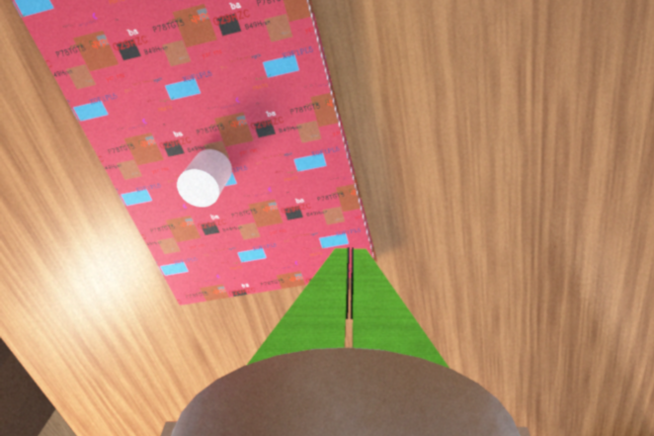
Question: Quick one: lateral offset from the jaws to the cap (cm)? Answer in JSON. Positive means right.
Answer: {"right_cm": -8.3}

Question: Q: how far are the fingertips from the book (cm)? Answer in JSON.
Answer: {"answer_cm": 15.9}

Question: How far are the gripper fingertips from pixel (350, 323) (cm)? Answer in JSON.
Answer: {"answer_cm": 21.6}

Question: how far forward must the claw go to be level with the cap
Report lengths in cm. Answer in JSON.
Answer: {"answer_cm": 9.9}

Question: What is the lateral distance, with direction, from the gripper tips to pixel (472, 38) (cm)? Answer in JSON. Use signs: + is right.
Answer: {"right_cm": 6.7}

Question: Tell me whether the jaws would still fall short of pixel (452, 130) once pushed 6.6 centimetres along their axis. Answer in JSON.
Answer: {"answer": true}

